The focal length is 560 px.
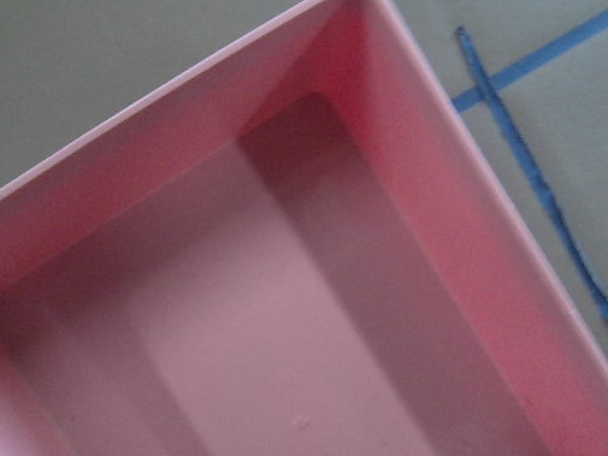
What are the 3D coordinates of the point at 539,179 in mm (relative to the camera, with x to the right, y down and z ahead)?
(141, -29, 338)

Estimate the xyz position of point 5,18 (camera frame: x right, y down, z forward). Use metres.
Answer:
(-0.166, -0.117, 0.314)

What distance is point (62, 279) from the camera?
0.30 meters

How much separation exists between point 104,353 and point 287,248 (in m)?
0.12

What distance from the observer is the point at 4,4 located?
0.31 m

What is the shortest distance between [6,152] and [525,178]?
297 mm

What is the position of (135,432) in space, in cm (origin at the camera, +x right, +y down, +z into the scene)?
(-9.3, 11.2, 30.2)

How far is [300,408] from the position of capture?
310 mm

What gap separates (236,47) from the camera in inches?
8.49

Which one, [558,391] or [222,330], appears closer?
[558,391]

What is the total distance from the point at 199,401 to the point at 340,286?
0.332 ft

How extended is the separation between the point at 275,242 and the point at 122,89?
0.399ft

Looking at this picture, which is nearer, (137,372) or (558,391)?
(558,391)

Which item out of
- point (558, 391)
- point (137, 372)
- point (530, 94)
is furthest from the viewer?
point (530, 94)

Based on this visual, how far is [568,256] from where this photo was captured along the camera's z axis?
1.103ft

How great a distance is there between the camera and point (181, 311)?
0.31 meters

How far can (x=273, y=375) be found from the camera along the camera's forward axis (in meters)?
0.31

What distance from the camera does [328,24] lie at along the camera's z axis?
241 millimetres

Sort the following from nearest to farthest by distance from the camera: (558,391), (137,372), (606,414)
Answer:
1. (606,414)
2. (558,391)
3. (137,372)

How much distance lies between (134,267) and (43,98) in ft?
0.35

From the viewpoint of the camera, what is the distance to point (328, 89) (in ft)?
1.04

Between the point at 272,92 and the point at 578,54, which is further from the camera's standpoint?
the point at 578,54

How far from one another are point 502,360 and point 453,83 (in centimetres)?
16.4
